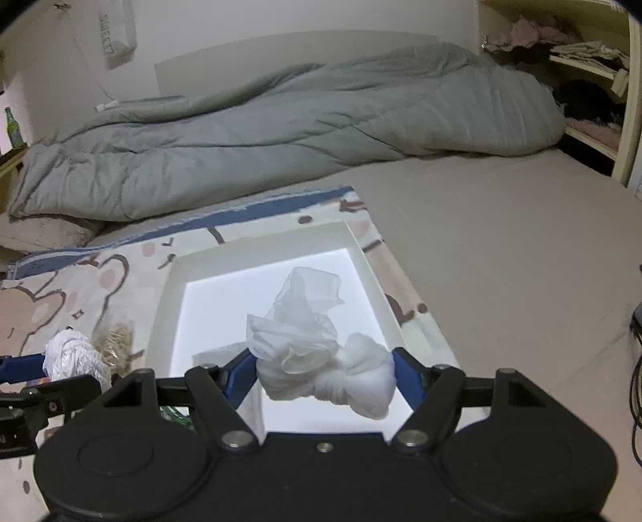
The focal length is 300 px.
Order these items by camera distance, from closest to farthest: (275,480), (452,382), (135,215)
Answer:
1. (275,480)
2. (452,382)
3. (135,215)

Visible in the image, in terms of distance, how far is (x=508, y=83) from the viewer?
0.70 m

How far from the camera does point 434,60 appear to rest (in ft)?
2.65

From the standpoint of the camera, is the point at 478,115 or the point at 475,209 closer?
the point at 475,209

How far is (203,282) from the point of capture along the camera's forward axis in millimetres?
435

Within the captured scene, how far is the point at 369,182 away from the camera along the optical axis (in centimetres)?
63.9

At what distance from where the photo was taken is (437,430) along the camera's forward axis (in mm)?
58

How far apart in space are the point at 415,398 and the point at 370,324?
246 millimetres

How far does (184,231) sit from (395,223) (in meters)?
0.39

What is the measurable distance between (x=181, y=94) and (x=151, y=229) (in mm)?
687

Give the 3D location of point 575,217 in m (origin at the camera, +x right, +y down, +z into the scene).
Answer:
(0.549, -0.137, 0.479)

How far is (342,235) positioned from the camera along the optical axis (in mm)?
442

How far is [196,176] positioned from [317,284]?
2.032 feet

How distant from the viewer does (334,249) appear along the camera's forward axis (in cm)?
45.4

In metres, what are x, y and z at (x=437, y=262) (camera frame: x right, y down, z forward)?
(0.167, -0.025, 0.430)

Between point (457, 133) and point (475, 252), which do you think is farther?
point (457, 133)

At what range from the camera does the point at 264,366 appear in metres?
0.12
